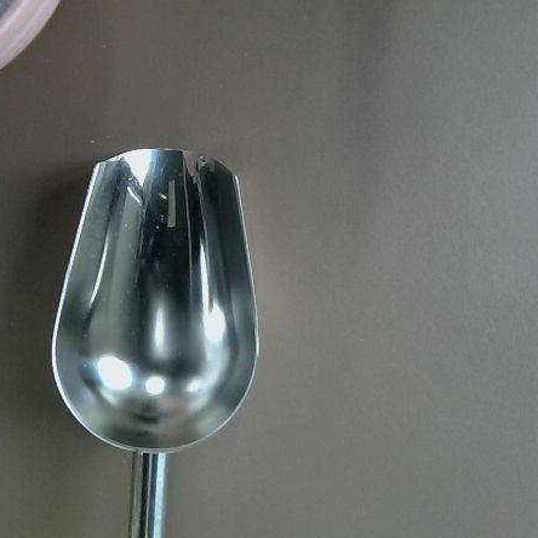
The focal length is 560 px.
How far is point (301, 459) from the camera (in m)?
0.32
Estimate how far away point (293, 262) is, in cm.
29.9
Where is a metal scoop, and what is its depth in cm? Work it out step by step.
Position in the image: (156, 316)
Opposite edges: (52, 345), (250, 384)
Span in the image = √((250 − 52)² + (384 − 345)²) = 202 px
Physical span ≈ 9.6 cm
Depth = focal length × physical span ÷ span in the image = 560 × 9.6 ÷ 202 = 26.6 cm
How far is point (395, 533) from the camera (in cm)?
32.3
